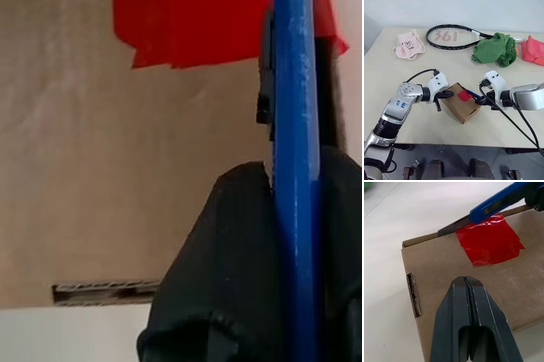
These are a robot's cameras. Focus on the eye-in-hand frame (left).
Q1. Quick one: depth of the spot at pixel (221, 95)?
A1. That's 4.6 inches.

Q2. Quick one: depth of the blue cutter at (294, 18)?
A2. That's 3.2 inches.

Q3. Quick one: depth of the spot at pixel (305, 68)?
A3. That's 3.1 inches.

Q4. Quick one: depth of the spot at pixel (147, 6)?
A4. That's 4.8 inches.

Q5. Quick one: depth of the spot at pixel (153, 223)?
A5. That's 4.8 inches.

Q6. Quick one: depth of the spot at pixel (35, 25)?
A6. That's 5.1 inches.

